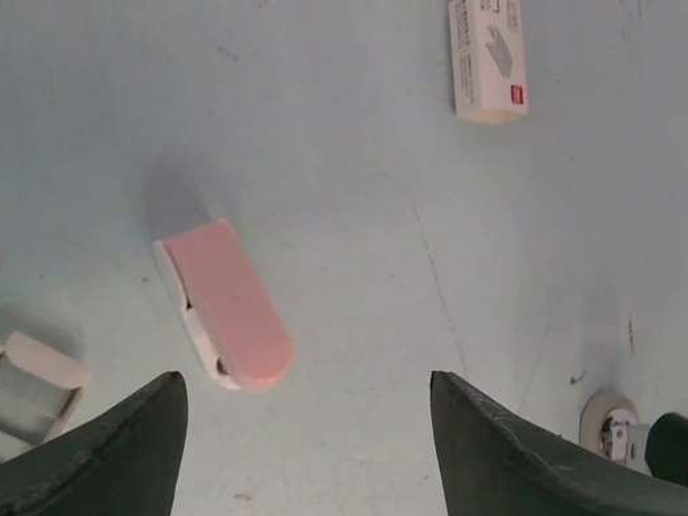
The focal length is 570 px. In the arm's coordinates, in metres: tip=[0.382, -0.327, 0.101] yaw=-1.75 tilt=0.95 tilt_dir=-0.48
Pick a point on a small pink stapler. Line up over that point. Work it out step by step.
Small pink stapler: pixel (218, 296)
Where the gripper would land: (261, 373)
Error right in the picture: about -0.012 m
Error up in the picture: about 0.025 m
Picture right, in the arm's axes = (cos(yaw), sin(yaw)) = (cos(-1.75), sin(-1.75)) = (-0.178, -0.984)
Picture up, in the arm's axes = (-sin(yaw), cos(yaw)) = (0.984, -0.178)
Move = error right * picture right + error up * picture up = -0.012 * (-0.178, -0.984) + 0.025 * (0.984, -0.178) = (0.027, 0.007) m
Goal = tip + move = (0.382, -0.327) + (0.027, 0.007) = (0.409, -0.320) m
Length of the move = sqrt(0.027^2 + 0.007^2) = 0.028 m
Lined up to begin with (within 0.02 m)? 0.028 >= 0.02, so no
